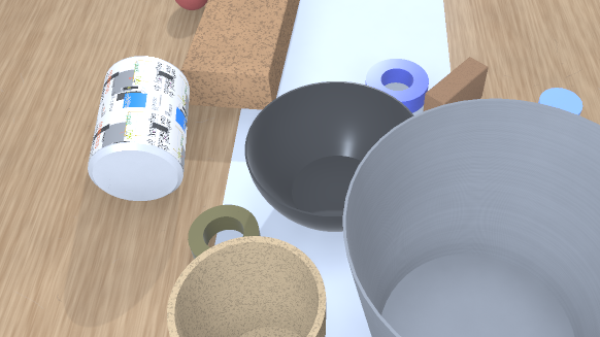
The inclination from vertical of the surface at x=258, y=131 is 10 deg.
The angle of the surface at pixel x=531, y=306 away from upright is 90 deg.
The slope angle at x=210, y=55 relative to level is 0 deg.
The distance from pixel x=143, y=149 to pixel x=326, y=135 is 15.7 cm.
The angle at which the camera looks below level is 51 deg.
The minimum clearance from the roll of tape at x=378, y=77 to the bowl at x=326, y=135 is 4.8 cm.
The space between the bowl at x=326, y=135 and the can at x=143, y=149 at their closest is 5.9 cm.
